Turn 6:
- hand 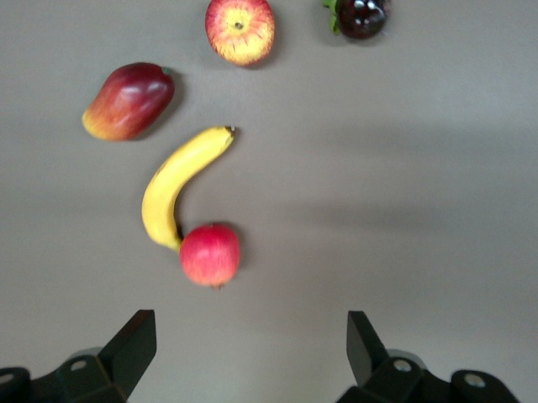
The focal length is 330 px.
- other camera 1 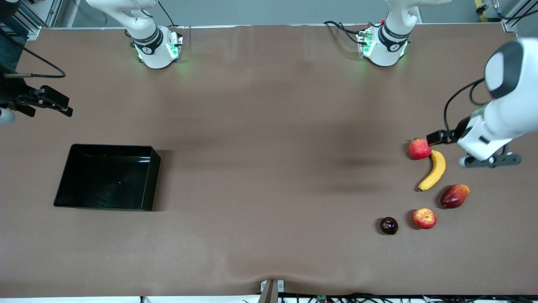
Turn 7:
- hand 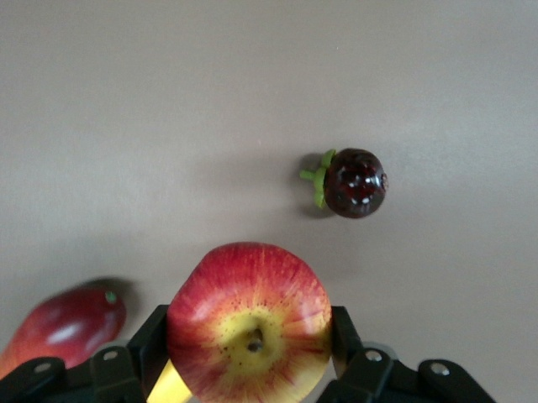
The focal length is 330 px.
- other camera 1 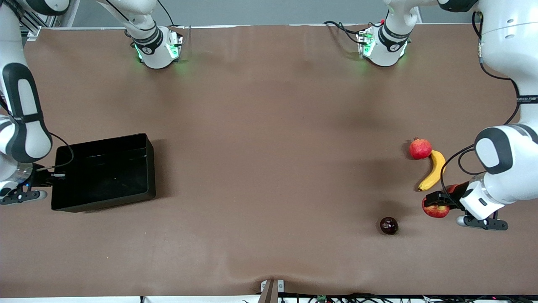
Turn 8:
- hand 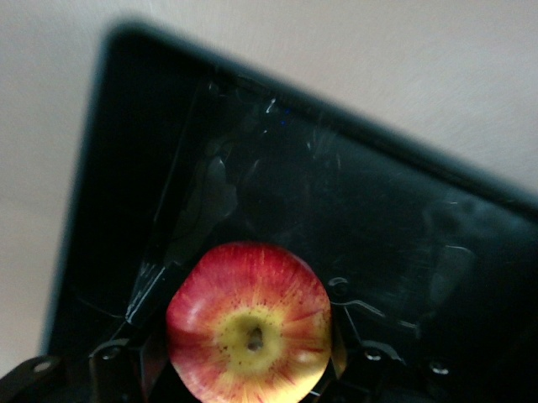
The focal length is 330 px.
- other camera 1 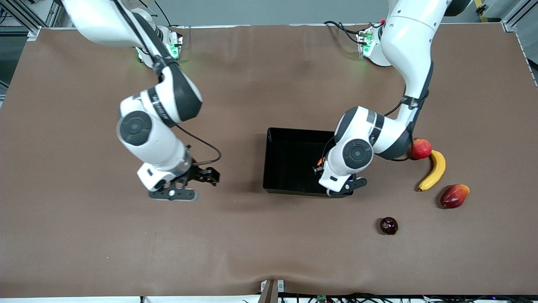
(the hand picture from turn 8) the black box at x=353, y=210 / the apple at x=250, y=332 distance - 12.7 cm.
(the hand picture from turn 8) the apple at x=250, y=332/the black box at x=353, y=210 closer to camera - The apple.
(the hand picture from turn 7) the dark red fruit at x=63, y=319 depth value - 24.5 cm.
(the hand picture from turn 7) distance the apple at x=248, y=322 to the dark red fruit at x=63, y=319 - 19.5 cm.
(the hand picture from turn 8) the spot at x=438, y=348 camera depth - 25.8 cm.
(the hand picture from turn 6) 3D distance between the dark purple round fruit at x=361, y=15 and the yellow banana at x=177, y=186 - 28.0 cm.
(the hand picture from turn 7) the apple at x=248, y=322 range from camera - 12.7 cm.
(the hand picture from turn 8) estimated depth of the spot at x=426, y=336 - 25.4 cm.
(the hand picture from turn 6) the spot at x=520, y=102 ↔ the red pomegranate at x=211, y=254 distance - 41.3 cm.
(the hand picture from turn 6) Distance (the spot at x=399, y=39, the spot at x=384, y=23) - 5.1 cm.
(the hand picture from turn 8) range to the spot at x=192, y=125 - 21.4 cm.
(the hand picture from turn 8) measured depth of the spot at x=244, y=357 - 12.5 cm.
